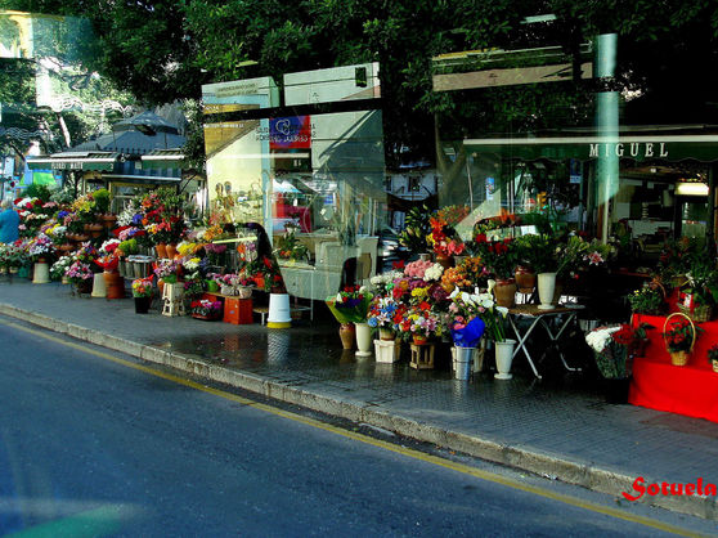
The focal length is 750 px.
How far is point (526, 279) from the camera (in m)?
8.19
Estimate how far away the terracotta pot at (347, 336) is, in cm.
935.2
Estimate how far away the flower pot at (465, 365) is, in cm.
794.7
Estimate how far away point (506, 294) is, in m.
8.07
